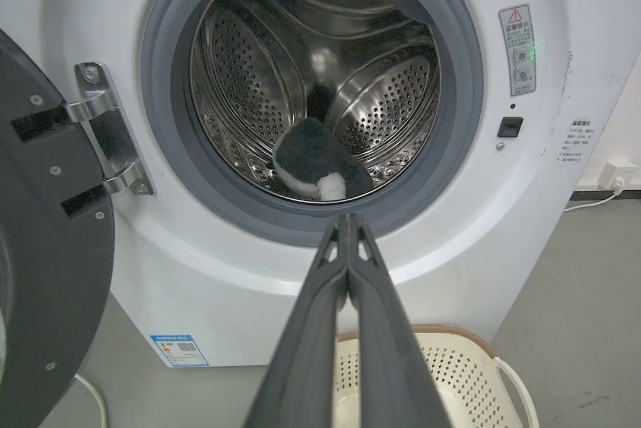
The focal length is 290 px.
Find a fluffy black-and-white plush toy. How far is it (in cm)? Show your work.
Location: (319, 170)
Endpoints: (274, 169), (337, 140)
Size in the image = sqrt((337 - 274)^2 + (169 - 140)^2) = 69 px
True size: about 13.0 cm
Depth = focal length * true size / size in the image = 290 * 13.0 / 69 = 54.6 cm
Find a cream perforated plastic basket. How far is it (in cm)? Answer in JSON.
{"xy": [466, 366], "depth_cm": 46.8}
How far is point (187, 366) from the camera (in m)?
0.525
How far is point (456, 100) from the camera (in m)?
0.286
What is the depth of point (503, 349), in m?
0.593
